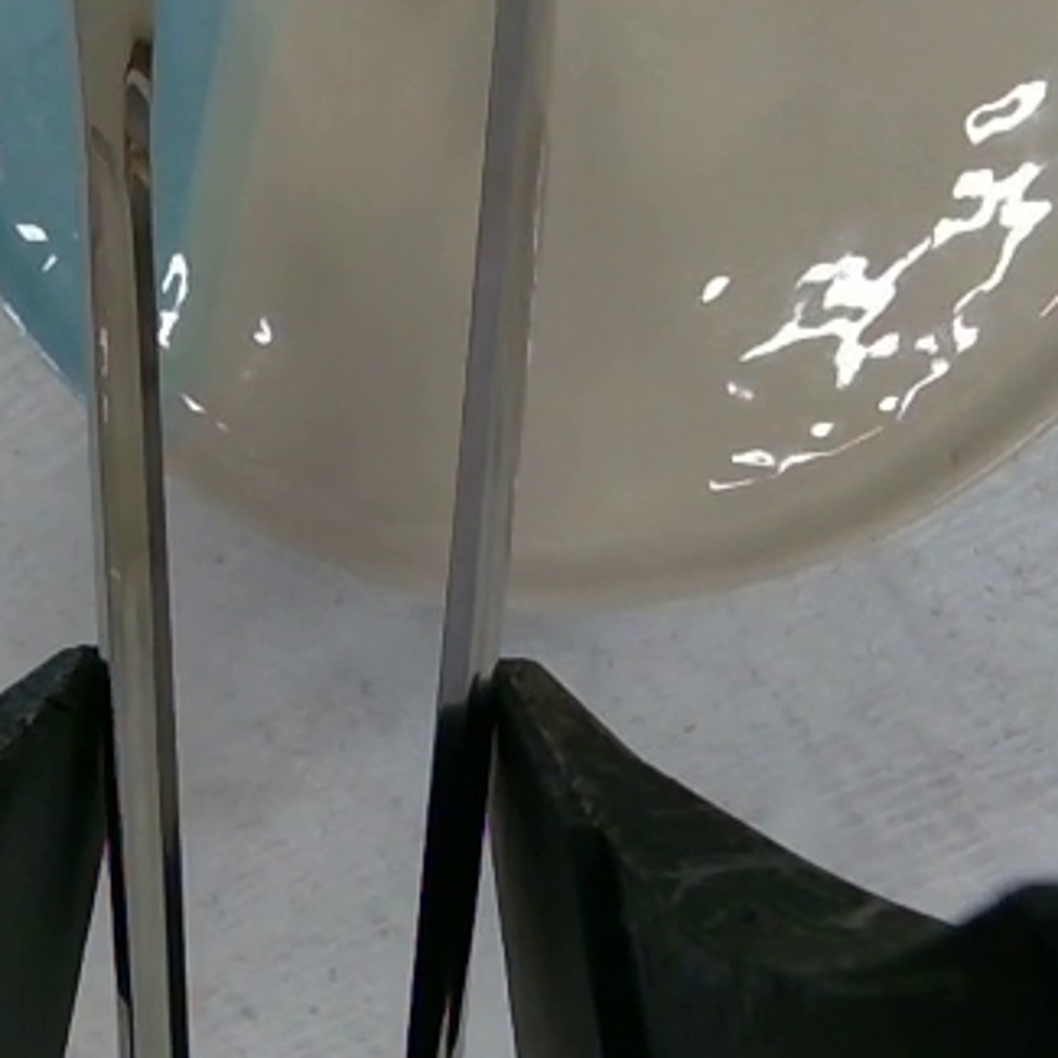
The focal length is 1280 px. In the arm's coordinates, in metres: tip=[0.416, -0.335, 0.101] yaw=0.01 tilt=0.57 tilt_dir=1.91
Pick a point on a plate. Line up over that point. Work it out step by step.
Plate: pixel (942, 40)
Where the gripper would land: (408, 487)
Offset right in the image ≈ 0.076 m
Offset up in the image ≈ 0.071 m
Image right, in the arm's axes = (cos(yaw), sin(yaw)) = (cos(0.01), sin(0.01)) = (1.000, 0.010)
Image up, in the arm's axes = (-sin(yaw), cos(yaw)) = (-0.010, 1.000)
Move = offset right × image right + offset up × image up = 0.076 × (1.000, 0.010) + 0.071 × (-0.010, 1.000) = (0.075, 0.072) m
Goal = tip + move = (0.416, -0.335) + (0.075, 0.072) = (0.491, -0.263) m
Distance to move = √(0.075² + 0.072²) = 0.104 m
Lined up before the move (within 0.02 m)? 0.104 ≥ 0.02, so no
